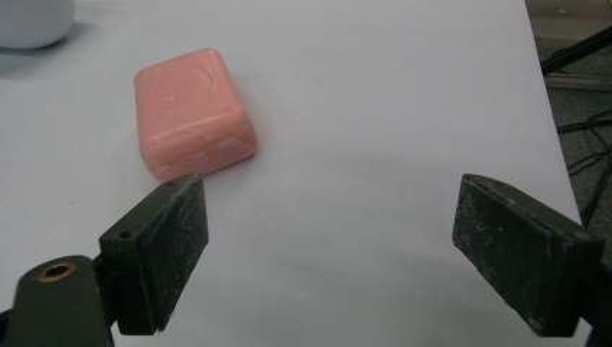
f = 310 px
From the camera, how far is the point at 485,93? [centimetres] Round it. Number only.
17
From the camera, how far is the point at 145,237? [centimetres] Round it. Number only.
6
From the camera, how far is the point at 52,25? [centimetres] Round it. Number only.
26
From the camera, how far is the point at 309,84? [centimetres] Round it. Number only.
20
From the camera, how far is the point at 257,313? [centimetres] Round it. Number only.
12
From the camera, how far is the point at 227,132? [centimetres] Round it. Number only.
15
